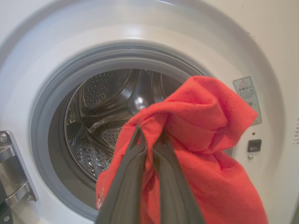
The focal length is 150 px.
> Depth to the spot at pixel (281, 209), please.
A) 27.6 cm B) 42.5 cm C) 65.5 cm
A) 27.6 cm
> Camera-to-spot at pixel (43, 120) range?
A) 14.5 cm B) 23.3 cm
B) 23.3 cm
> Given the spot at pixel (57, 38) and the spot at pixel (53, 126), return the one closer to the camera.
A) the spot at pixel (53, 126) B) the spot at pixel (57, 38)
B) the spot at pixel (57, 38)
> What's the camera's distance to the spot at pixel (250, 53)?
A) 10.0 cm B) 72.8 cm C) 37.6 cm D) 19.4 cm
D) 19.4 cm
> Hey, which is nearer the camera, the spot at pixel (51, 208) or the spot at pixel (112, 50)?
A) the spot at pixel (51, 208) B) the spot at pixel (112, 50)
B) the spot at pixel (112, 50)
